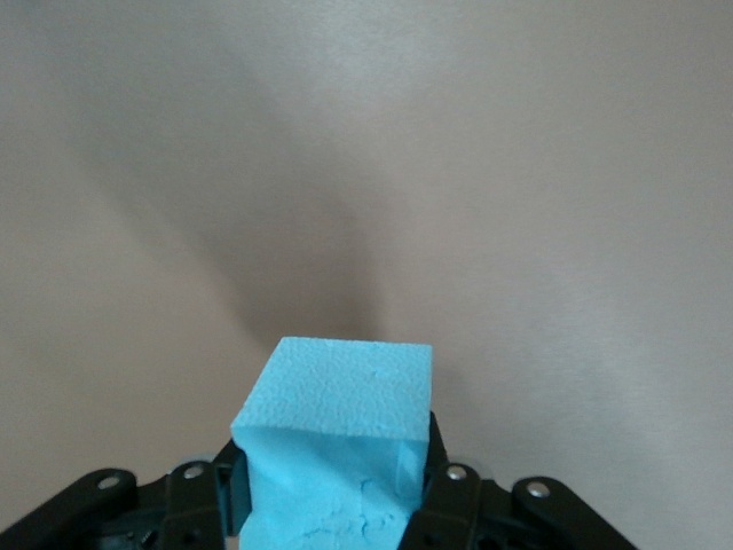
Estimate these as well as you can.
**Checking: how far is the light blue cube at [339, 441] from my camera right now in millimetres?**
Its depth is about 122 mm.

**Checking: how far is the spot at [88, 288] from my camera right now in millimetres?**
Its depth is about 252 mm.

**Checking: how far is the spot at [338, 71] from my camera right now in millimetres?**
Its depth is about 213 mm.

